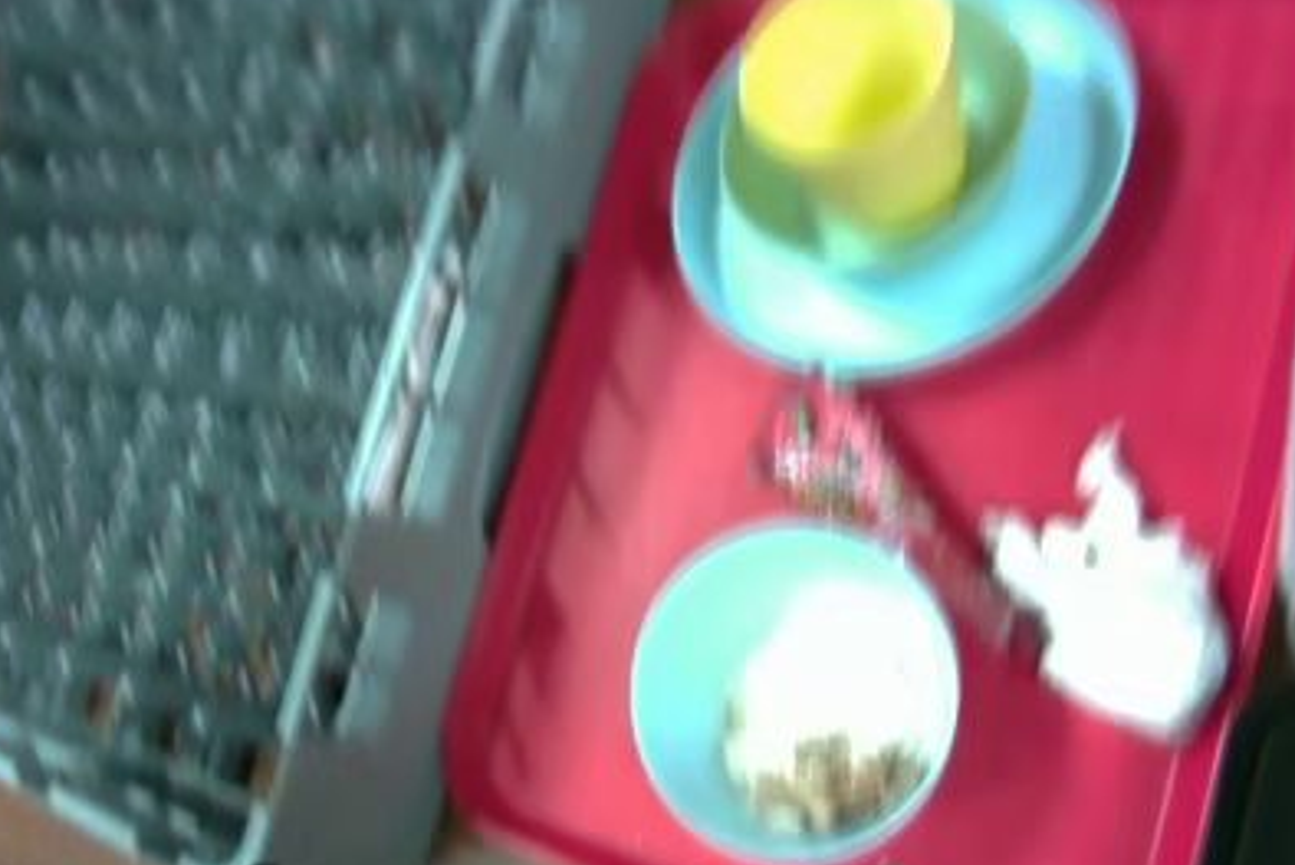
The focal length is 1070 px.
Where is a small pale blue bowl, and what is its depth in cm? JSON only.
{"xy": [737, 580], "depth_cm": 41.2}
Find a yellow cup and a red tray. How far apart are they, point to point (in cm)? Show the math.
Yellow cup: pixel (846, 57), depth ≈ 37.1 cm
Red tray: pixel (1053, 843), depth ≈ 36.0 cm
Difference across the image ≈ 28.0 cm
Depth difference = 37.1 - 36.0 = 1.1 cm
Total distance = √(difference across the image² + depth difference²) = √(28.0² + 1.1²) = 28.0 cm
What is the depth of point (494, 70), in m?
0.447
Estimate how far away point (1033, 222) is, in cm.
40.9
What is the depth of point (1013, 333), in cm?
40.9
